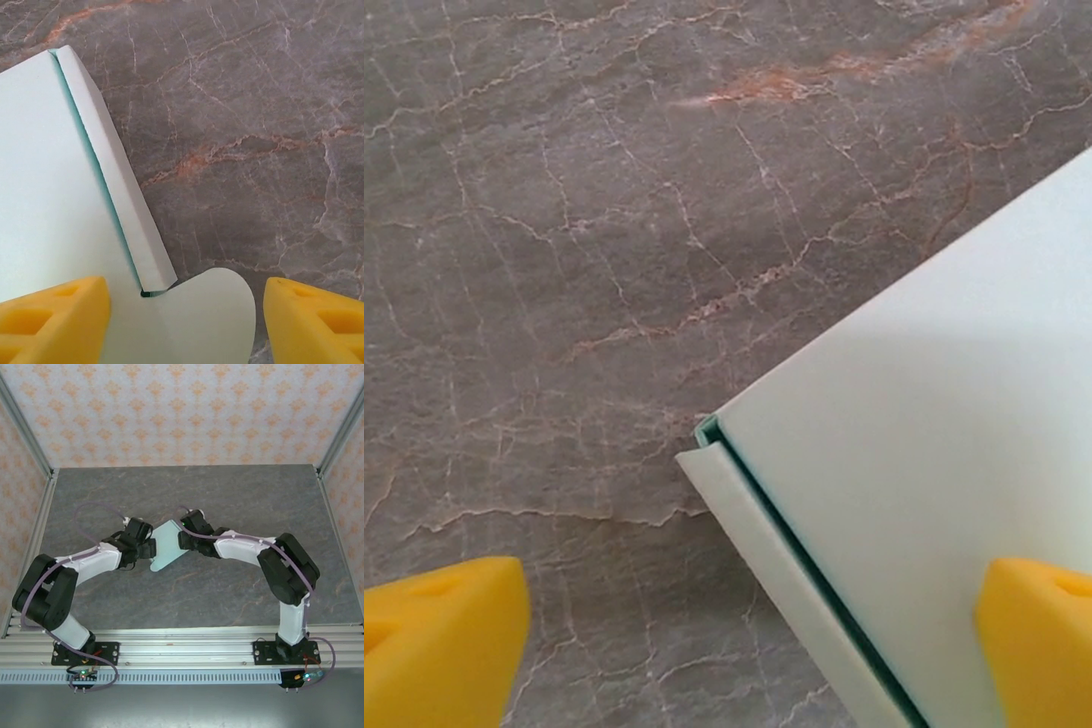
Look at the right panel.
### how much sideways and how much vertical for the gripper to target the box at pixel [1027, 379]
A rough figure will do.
46 millimetres right; 26 millimetres up

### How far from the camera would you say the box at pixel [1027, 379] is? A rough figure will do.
101 millimetres

